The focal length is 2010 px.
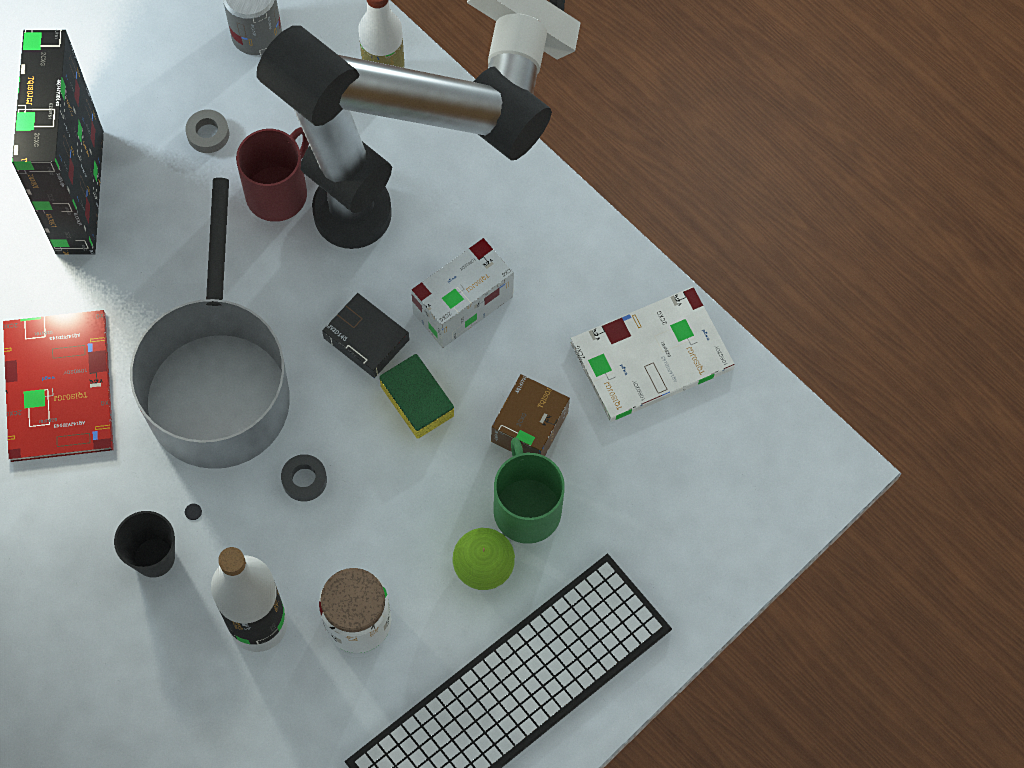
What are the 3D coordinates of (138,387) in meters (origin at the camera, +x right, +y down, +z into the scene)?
(-0.492, 0.005, 2.647)

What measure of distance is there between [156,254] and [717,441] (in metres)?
0.82

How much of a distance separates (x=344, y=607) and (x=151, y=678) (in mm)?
286

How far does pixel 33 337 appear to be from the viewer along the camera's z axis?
8.972ft

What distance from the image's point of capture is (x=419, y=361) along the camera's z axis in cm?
270.3

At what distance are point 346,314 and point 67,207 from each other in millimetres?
396

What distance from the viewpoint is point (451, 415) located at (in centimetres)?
270.4

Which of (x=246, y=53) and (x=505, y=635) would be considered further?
(x=246, y=53)

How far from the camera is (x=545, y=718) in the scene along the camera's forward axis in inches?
100.56

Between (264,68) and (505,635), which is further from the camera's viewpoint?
(505,635)

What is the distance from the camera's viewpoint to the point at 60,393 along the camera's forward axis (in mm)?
2706

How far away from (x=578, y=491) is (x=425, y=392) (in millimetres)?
243

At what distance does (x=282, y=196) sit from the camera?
274.9 cm

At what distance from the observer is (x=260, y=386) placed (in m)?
2.72

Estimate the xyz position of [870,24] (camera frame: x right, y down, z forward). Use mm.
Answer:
(704, -706, 3950)

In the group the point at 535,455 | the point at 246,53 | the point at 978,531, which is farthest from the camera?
the point at 978,531

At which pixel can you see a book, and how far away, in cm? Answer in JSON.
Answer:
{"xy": [57, 386], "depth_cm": 271.0}

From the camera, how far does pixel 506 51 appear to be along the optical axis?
2.57 meters
